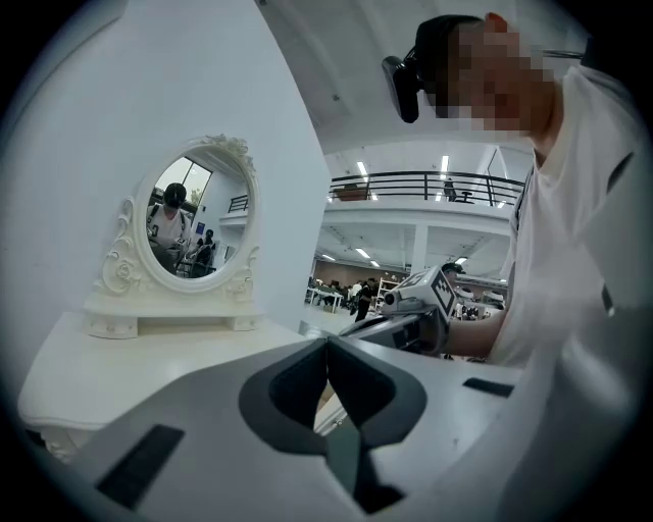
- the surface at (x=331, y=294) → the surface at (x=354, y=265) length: 1.41 metres
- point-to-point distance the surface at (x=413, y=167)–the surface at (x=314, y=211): 4.70 metres
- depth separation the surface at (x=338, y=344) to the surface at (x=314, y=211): 1.13 metres
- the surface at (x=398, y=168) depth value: 4.20 metres
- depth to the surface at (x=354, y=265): 5.81 metres
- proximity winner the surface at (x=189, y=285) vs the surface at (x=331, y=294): The surface at (x=189, y=285)
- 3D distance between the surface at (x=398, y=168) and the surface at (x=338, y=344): 5.61 metres
